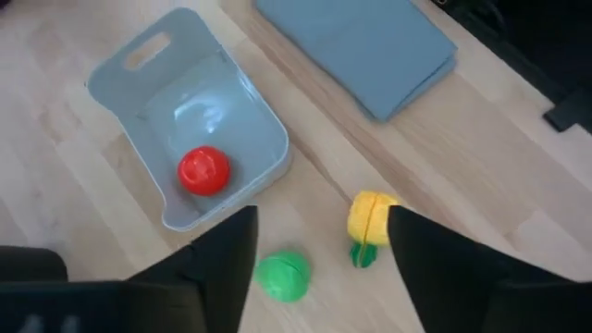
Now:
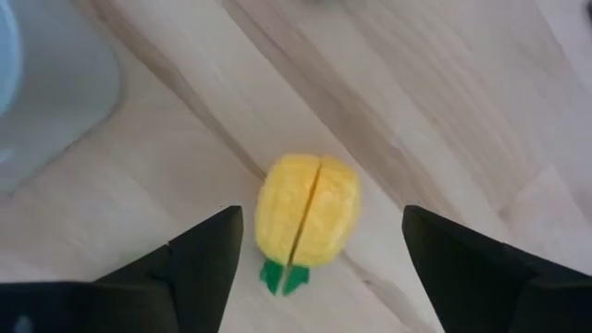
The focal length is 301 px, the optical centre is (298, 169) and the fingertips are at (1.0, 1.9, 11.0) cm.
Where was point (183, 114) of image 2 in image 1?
[316, 174]
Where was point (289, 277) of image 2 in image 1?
[365, 252]
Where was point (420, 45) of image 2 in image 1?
[437, 141]
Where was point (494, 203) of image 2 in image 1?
[499, 229]
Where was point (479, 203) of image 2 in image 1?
[487, 227]
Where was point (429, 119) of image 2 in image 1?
[446, 178]
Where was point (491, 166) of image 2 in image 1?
[492, 205]
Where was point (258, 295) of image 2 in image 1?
[345, 267]
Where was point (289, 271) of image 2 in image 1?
[364, 247]
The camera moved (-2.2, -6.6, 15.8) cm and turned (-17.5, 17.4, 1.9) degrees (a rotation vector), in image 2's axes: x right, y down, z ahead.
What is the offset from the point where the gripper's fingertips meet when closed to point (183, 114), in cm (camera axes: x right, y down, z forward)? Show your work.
Match in image 1: (316, 174)
Lens distortion: small
Corrected for the turn = (316, 174) rotated by (17.5, -17.4, -1.9) degrees = (220, 79)
Shift in x = 220 - 183 = 37 px
Pixels from centre = 220 - 298 = -78 px
Depth = (focal length * move right - pixels from centre * move ahead) / shift = (301 * (-2.2) - (-78) * 15.8) / 37 = (-662.2 - (-1232.4)) / 37 = 570.2 / 37 = 15.4 cm
Right of the camera = (x - centre x) * depth / focal length = (183 - 298) * 15.4 / 301 = -5.9 cm
Down from the camera = (y - centre y) * depth / focal length = (114 - 169) * 15.4 / 301 = -2.8 cm
Offset = (right, down, depth) - fingertips = (-5.9, -2.8, 15.4) - (1.0, 1.9, 11.0) = (-6.9, -4.7, 4.4) cm
Between the fingers? no
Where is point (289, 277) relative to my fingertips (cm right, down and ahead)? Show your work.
Match in image 1: (365, 252)
Lens distortion: small
Corrected for the turn = (365, 252) rotated by (17.5, -17.4, -1.9) degrees = (272, 156)
Shift in y = 156 - 277 = -121 px
Pixels from centre = 156 - 169 = -13 px
Depth = (focal length * move down - pixels from centre * move ahead) / shift = (301 * (-6.6) - (-13) * 15.8) / (-121) = (-1986.6 - (-205.4)) / (-121) = -1781.2 / (-121) = 14.7 cm
Right of the camera = (x - centre x) * depth / focal length = (289 - 298) * 14.7 / 301 = -0.4 cm
Down from the camera = (y - centre y) * depth / focal length = (277 - 169) * 14.7 / 301 = 5.3 cm
Offset = (right, down, depth) - fingertips = (-0.4, 5.3, 14.7) - (1.0, 1.9, 11.0) = (-1.4, 3.4, 3.7) cm
Between the fingers? no
